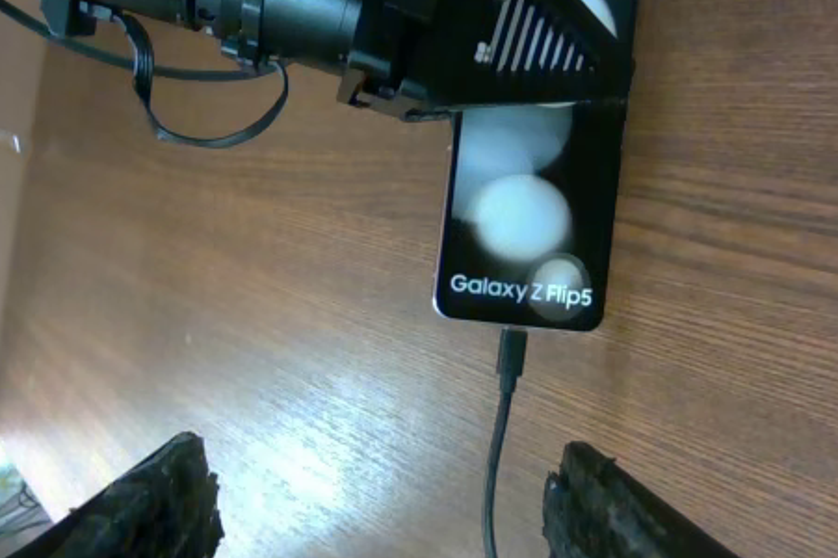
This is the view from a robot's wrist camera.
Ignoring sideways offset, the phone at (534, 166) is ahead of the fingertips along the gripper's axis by 6.0 in.
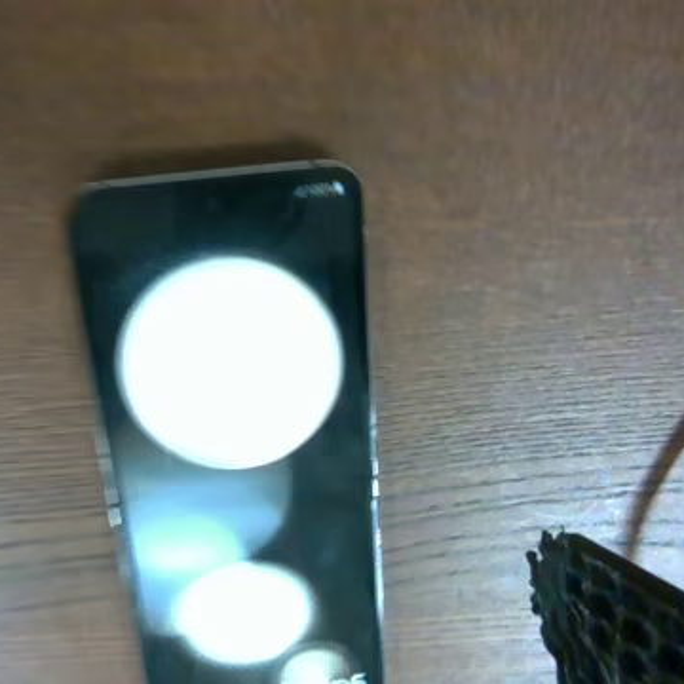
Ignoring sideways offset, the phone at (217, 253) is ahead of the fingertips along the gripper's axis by 2.8 in.
